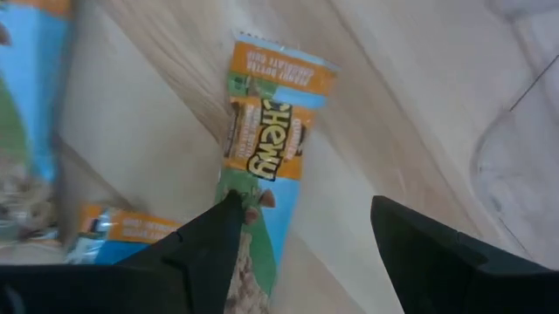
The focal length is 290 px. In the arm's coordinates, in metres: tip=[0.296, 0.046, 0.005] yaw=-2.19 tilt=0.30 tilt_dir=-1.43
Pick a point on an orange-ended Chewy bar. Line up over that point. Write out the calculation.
Orange-ended Chewy bar: pixel (261, 166)
Spot straight below the gripper: (293, 192)
Gap right in the image ≈ -0.018 m
Gap up in the image ≈ 0.017 m
Image right, in the arm's axes = (cos(yaw), sin(yaw)) = (cos(-2.19), sin(-2.19)) = (-0.580, -0.814)
Image up, in the arm's axes = (-sin(yaw), cos(yaw)) = (0.814, -0.580)
Move = gap right · image right + gap up · image up = -0.018 · (-0.580, -0.814) + 0.017 · (0.814, -0.580) = (0.024, 0.005) m
Target = tip + move = (0.296, 0.046) + (0.024, 0.005) = (0.320, 0.051) m
Length of the move = √(0.024² + 0.005²) = 0.025 m
Lined up before the move (within 0.02 m)? 0.025 ≥ 0.02, so no
